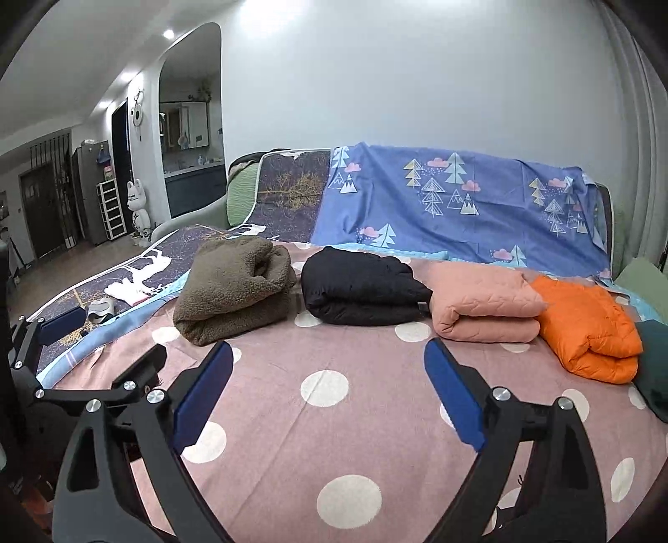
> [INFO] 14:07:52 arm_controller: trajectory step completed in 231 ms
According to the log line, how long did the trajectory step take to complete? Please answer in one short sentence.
The trajectory step took 231 ms to complete.
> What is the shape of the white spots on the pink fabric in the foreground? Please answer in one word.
Circular
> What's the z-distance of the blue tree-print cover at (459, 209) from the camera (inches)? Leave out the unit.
38.5
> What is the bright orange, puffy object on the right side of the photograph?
A folded padded jacket
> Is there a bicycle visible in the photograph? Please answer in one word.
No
